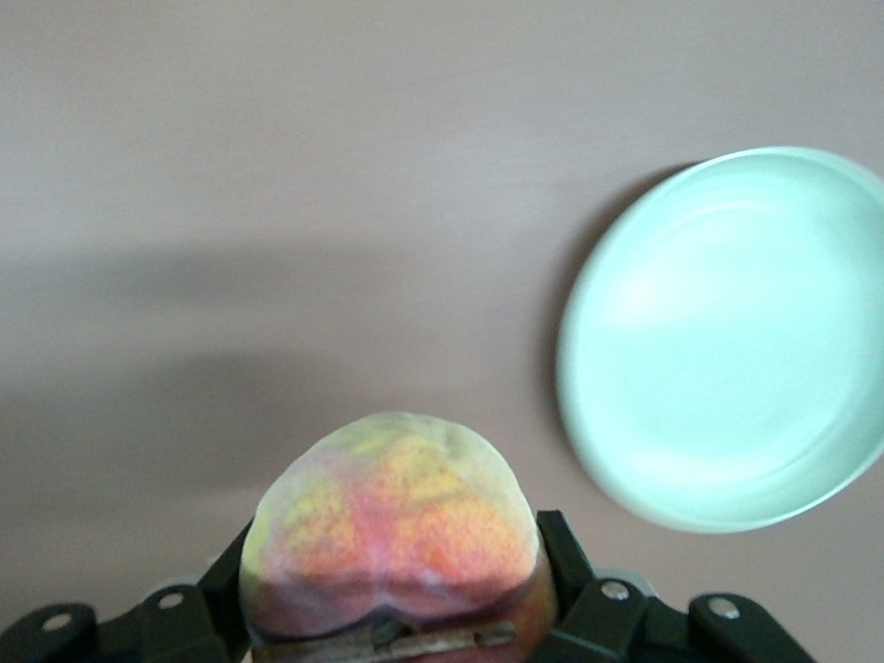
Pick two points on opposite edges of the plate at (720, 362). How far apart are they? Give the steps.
Real size: about 22.0 cm
Edge pixels: (720, 158), (720, 532)
Size in the image = 532 - 158 = 374 px
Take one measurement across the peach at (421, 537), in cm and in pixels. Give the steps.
Real size: about 6.6 cm
Edge pixels: (255, 517), (544, 553)
Size in the image = sqrt((544 - 255)^2 + (553 - 517)^2) = 291 px
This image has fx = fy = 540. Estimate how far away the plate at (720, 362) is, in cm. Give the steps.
Depth = focal length * real size / size in the image = 540 * 22.0 / 374 = 31.8 cm
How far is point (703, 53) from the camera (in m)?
0.291
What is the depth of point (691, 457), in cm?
33.0
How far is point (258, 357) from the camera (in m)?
0.295
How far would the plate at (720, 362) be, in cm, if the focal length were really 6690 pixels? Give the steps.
Depth = focal length * real size / size in the image = 6690 * 22.0 / 374 = 393.5 cm
